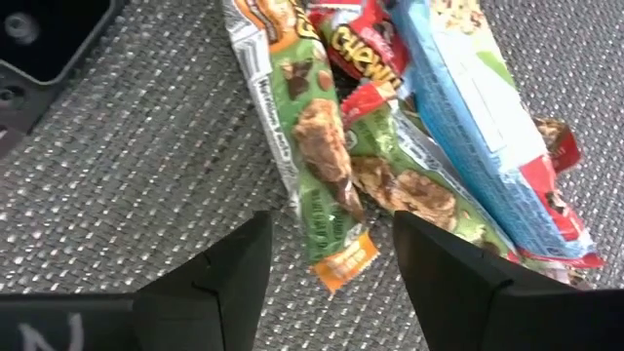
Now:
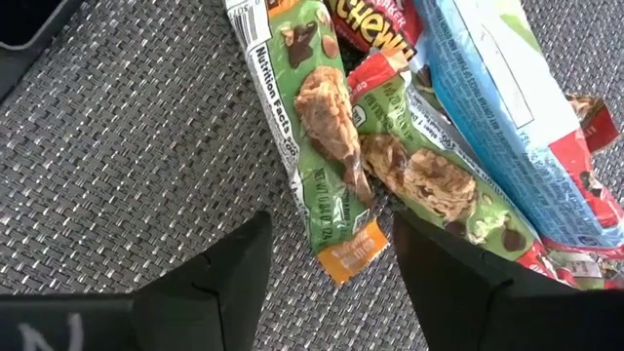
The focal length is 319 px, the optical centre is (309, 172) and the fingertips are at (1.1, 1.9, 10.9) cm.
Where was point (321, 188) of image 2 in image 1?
[317, 207]
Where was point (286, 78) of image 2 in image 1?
[285, 108]
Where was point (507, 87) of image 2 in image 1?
[482, 117]
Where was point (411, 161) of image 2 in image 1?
[398, 181]
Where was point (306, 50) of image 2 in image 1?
[304, 83]
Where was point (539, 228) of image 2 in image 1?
[514, 240]
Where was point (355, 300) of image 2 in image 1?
[348, 304]
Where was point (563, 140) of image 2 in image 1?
[531, 164]
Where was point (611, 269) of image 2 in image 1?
[578, 276]
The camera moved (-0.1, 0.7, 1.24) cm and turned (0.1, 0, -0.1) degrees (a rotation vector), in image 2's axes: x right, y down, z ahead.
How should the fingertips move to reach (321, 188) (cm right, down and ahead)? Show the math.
Same point in image 1: (317, 207)
Lens distortion: small
Without the rotation = (317, 207) rotated by (-0.1, 0, 0.1) degrees = (317, 208)
Parallax in y = 208 - 188 = 20 px
Pixels from centre = 208 - 172 = 36 px
Depth = (focal length × move down - pixels from centre × move ahead) / parallax = (319 × 0.7 - 36 × 1.24) / 20 = (223.3 - 44.64) / 20 = 178.66 / 20 = 8.9 cm
Right of the camera = (x - centre x) × depth / focal length = (321 - 309) × 8.9 / 319 = 0.3 cm
Down from the camera = (y - centre y) × depth / focal length = (188 - 172) × 8.9 / 319 = 0.4 cm
From the fingertips = (right, down, depth) - fingertips = (0.3, 0.4, 8.9) - (1.1, 1.9, 10.9) = (-0.8, -1.5, -2.0) cm
Is that point where the fingertips would close? no
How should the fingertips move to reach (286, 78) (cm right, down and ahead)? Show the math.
Same point in image 1: (285, 108)
Lens distortion: small
Without the rotation = (285, 108) rotated by (-0.1, 0, 0.1) degrees = (285, 109)
Parallax in y = 109 - 78 = 31 px
Pixels from centre = 109 - 172 = -63 px
Depth = (focal length × move down - pixels from centre × move ahead) / parallax = (319 × 0.7 - (-63) × 1.24) / 31 = (223.3 - (-78.12)) / 31 = 301.42 / 31 = 9.7 cm
Right of the camera = (x - centre x) × depth / focal length = (286 - 309) × 9.7 / 319 = -0.7 cm
Down from the camera = (y - centre y) × depth / focal length = (78 - 172) × 9.7 / 319 = -2.9 cm
From the fingertips = (right, down, depth) - fingertips = (-0.7, -2.9, 9.7) - (1.1, 1.9, 10.9) = (-1.8, -4.8, -1.2) cm
Is that point where the fingertips would close? no
